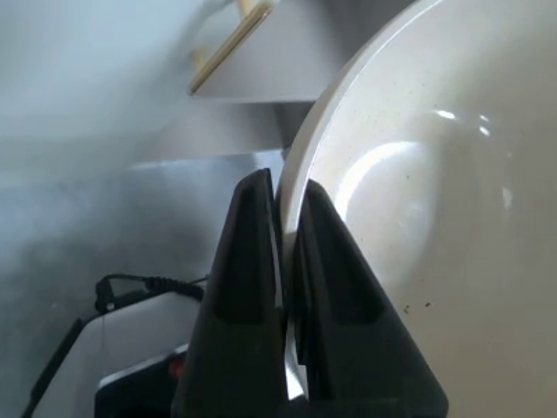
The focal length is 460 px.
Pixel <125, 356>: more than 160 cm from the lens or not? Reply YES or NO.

NO

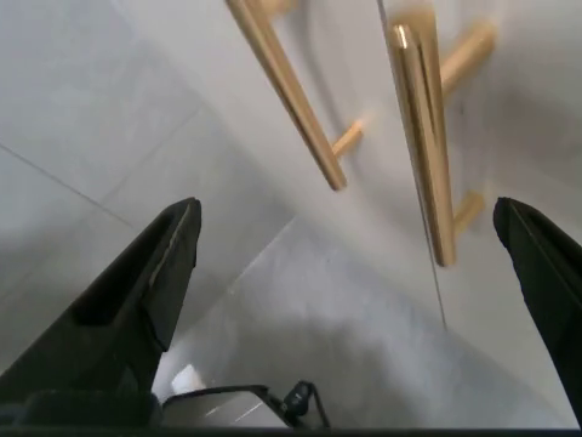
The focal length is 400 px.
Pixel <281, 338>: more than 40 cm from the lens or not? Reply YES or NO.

YES

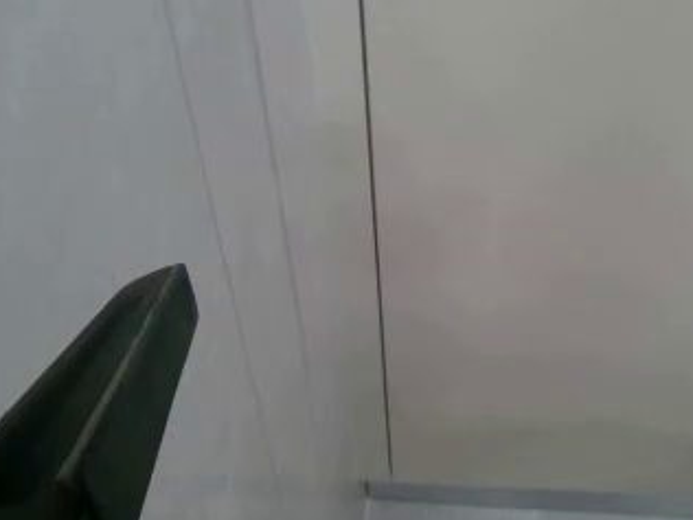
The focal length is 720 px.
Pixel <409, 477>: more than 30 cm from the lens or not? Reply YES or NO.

YES

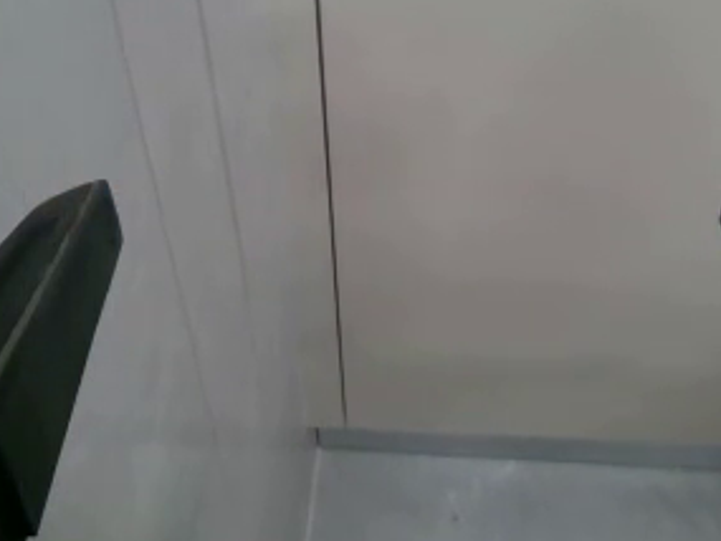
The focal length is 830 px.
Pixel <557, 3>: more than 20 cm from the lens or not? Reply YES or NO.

YES

